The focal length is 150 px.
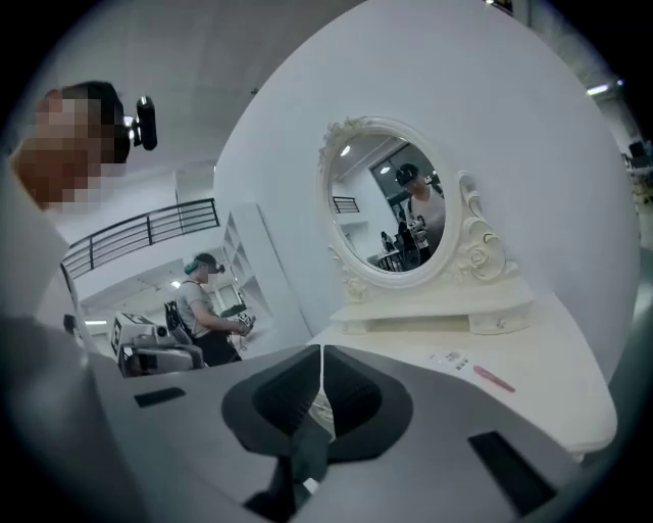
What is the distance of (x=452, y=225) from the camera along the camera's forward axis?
36.5cm

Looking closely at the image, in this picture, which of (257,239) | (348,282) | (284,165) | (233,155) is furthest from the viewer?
(233,155)

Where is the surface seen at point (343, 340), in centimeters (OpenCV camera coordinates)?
(8.8, 31.4, 64.4)

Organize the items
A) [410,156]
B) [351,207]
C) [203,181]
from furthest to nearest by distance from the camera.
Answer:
[203,181]
[351,207]
[410,156]

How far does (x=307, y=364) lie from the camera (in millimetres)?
92

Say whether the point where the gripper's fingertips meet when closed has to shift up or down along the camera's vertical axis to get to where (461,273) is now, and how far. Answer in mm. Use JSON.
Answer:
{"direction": "up", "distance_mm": 42}

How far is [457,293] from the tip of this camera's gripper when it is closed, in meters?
0.515

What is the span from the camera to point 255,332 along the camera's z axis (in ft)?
4.474

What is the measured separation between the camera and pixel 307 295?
1180 mm

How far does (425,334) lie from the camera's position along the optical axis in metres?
0.427

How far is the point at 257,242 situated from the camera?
123.9 cm

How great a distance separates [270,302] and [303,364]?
1.200m

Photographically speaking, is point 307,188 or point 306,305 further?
point 306,305

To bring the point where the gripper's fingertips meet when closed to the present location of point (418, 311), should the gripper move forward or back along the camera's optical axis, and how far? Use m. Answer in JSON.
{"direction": "forward", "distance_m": 0.319}

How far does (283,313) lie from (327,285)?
520 millimetres

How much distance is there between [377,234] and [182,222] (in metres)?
3.752

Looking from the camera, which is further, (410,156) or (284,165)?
(284,165)

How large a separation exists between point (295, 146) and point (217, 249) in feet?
9.390

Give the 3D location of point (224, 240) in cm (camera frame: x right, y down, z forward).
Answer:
(-116.4, -34.3, 163.0)

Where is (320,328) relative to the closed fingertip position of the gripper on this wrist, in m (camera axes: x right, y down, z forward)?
(-0.014, 0.428, 1.107)

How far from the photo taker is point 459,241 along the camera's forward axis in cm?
36.3

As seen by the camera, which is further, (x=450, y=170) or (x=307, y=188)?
(x=307, y=188)

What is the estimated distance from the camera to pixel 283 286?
128.8cm

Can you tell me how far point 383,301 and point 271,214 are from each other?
1039 millimetres

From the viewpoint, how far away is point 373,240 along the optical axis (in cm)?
61.4

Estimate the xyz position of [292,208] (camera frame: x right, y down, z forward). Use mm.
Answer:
(-201, -391, 946)

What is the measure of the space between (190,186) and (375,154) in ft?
14.867
